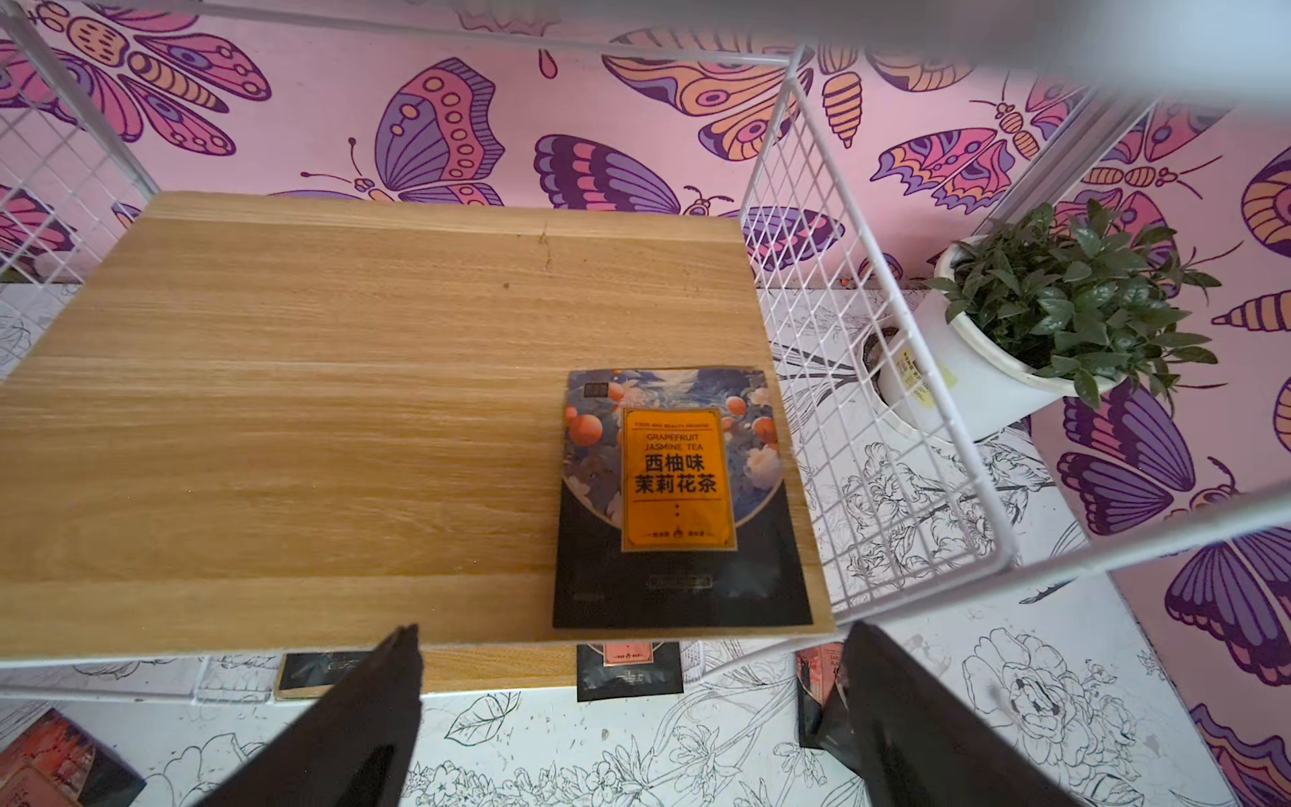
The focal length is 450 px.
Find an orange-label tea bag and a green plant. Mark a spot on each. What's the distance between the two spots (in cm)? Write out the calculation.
Orange-label tea bag: pixel (674, 446), depth ≈ 16.7 cm
Green plant: pixel (1064, 295), depth ≈ 34.4 cm
Offset across the image ≈ 32.5 cm
Depth offset = 34.4 − 16.7 = 17.7 cm
Distance = √(offset across the image² + depth offset²) = √(32.5² + 17.7²) = 37.0 cm
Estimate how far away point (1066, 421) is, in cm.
52.0
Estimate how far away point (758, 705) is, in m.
0.354
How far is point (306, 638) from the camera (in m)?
0.132
